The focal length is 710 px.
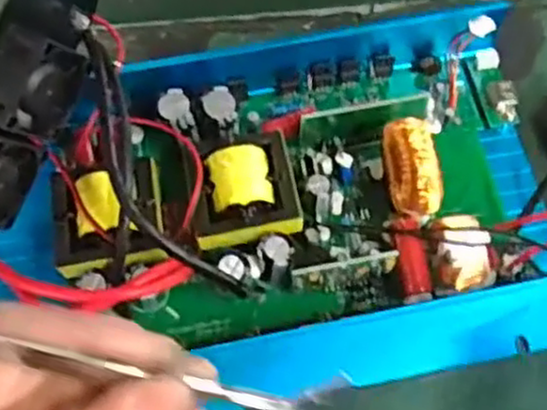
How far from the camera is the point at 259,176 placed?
0.31 metres

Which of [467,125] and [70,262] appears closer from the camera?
[70,262]

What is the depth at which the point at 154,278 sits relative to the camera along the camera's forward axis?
29.9 centimetres

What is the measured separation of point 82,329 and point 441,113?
221mm

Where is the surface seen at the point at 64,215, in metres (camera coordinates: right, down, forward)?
(-0.092, 0.004, 0.314)

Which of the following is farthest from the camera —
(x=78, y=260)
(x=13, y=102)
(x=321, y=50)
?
(x=321, y=50)

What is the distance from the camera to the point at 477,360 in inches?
12.82

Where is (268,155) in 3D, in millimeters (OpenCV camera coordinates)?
(-2, -23, 322)

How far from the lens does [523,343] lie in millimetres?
328

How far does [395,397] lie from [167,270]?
115 millimetres

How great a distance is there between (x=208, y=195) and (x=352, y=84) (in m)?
0.10

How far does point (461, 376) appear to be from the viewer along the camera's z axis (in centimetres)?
32.3

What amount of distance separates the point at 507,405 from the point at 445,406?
0.03m

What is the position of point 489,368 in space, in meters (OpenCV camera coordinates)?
(0.097, 0.073, 0.326)

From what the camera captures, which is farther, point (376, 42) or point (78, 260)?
point (376, 42)

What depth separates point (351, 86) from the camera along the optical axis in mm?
361

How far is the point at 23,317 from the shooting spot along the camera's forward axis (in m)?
0.19

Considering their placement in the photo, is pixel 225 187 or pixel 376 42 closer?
pixel 225 187

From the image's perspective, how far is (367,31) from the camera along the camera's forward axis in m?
0.35

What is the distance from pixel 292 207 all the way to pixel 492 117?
12.1 cm

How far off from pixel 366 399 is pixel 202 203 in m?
0.11

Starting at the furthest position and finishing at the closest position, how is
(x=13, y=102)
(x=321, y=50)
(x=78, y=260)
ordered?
(x=321, y=50), (x=78, y=260), (x=13, y=102)
